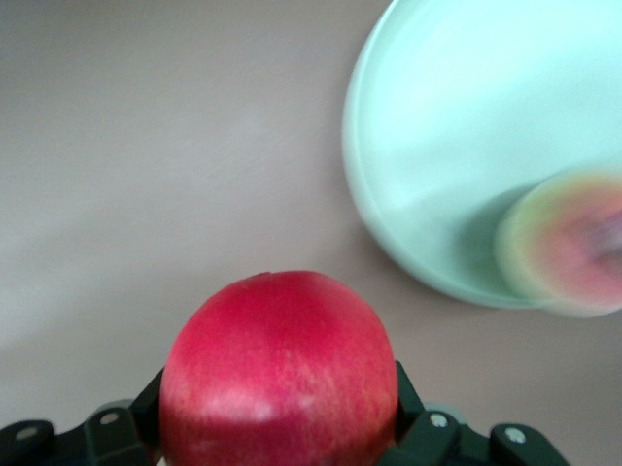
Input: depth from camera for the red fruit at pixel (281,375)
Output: Roughly 99 millimetres.
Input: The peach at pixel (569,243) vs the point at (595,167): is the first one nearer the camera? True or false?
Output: True.
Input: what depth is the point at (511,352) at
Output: Roughly 281 millimetres.
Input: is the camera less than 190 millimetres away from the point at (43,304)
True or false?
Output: False.
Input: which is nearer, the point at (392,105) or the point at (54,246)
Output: The point at (392,105).
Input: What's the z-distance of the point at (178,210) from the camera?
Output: Roughly 299 millimetres.
